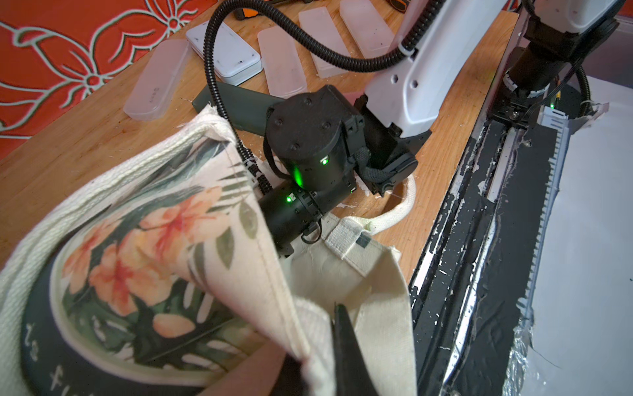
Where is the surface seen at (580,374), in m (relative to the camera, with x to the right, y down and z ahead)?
(0.271, 0.179, 0.231)

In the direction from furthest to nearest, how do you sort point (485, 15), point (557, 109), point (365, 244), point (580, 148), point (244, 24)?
point (244, 24), point (557, 109), point (580, 148), point (365, 244), point (485, 15)

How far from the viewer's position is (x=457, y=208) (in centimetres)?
31.9

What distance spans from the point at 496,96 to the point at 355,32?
30.2cm

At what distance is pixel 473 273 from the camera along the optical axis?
0.918 ft

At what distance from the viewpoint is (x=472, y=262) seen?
28.5 centimetres

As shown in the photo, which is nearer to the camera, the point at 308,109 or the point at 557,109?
the point at 308,109

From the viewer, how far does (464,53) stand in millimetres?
166

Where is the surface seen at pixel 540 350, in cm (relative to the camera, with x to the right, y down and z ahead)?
(24.0, 16.3, 24.2)

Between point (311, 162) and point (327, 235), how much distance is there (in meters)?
0.127

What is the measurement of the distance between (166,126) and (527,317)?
0.607m

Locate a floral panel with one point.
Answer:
[154,239]

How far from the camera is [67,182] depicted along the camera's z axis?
1.230ft

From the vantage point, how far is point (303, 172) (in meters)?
0.167

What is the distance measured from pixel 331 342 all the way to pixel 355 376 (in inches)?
0.44

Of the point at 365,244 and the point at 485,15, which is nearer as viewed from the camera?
the point at 485,15

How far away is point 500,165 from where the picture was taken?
344 millimetres

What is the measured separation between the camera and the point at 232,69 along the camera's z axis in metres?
0.432
